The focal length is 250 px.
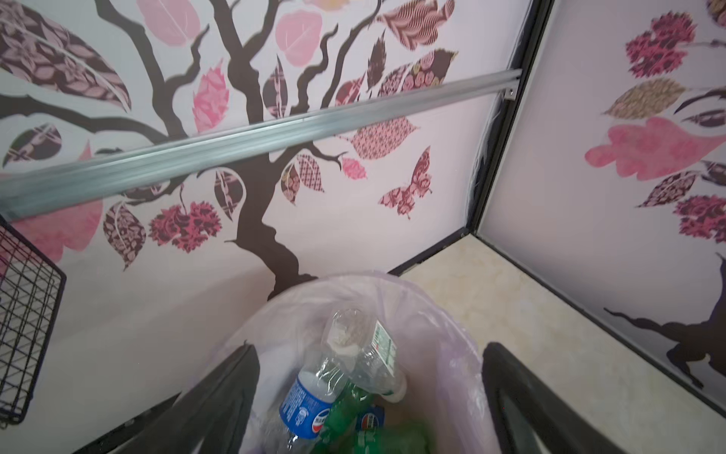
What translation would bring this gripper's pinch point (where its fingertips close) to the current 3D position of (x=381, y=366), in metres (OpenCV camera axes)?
(0.017, 0.109, 0.195)

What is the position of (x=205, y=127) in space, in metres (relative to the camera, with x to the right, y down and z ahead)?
(-0.200, -0.102, 0.313)

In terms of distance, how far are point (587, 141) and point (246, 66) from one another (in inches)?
26.23

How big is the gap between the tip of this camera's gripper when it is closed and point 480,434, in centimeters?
17.1

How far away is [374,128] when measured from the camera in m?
0.471

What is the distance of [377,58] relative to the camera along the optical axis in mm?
399

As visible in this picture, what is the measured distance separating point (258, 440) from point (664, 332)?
80.0 cm

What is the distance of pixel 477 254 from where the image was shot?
73.7cm

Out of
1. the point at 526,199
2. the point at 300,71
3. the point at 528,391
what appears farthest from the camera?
the point at 526,199

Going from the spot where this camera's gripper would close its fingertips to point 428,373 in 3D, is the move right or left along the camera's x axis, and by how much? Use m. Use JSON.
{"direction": "right", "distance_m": 0.072}

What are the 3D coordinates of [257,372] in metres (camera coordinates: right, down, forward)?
(-0.044, 0.059, 0.101)

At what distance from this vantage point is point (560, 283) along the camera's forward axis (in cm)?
69.0

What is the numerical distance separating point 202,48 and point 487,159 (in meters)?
0.684

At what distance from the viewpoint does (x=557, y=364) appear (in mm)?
515

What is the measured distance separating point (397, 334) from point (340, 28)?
389mm

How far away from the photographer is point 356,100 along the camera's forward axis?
0.417m

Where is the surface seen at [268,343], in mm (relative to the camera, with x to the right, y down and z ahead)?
(-114, 137, 293)

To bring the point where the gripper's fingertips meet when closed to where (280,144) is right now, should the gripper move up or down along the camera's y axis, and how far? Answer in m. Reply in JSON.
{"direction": "up", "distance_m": 0.140}

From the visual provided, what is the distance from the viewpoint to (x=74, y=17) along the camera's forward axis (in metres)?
0.217

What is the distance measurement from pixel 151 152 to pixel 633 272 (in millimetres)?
878

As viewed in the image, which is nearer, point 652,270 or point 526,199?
point 652,270

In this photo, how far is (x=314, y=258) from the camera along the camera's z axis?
21.52 inches

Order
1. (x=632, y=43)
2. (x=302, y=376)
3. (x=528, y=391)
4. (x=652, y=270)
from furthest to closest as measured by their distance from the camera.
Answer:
(x=652, y=270), (x=632, y=43), (x=302, y=376), (x=528, y=391)

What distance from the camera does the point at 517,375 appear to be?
7.8cm

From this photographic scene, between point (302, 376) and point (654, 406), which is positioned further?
point (654, 406)

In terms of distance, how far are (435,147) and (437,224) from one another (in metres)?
0.244

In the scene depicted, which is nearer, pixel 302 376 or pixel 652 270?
pixel 302 376
